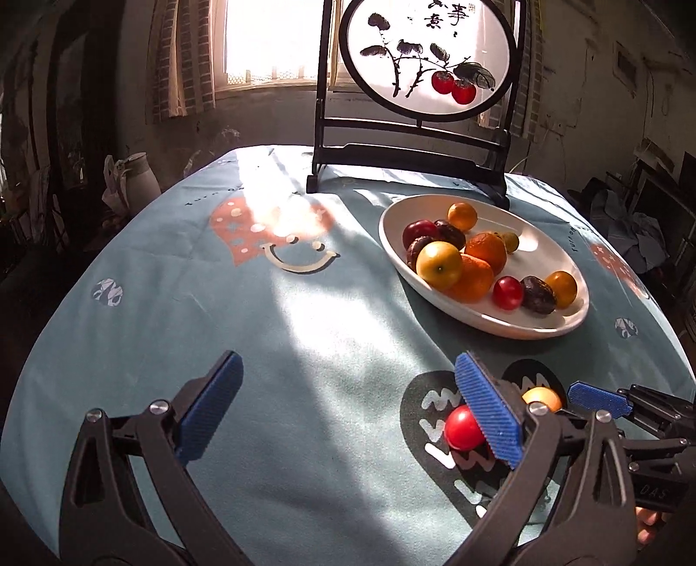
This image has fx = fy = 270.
At what distance from the camera does the small red fruit at [462, 91] appear, in millimetres? No need to be exact. Use a full sentence. -> From the lens, the small red fruit at [462, 91] is about 345 mm away.
How far does the camera sit from the red tomato at [508, 293], in millimetres? No need to be exact. Use a full sentence. -> The red tomato at [508, 293] sits 207 mm from the camera.
How wide should I open the fingers to get around the yellow fruit at [438, 264], in millimetres? No need to be exact. Use a full sentence. -> Side to side, the width of the yellow fruit at [438, 264] is about 37 mm.
i need the depth for the white plate
Answer in millimetres. No need to be exact. Use a full sentence. -> The white plate has a depth from the camera of 300 mm.
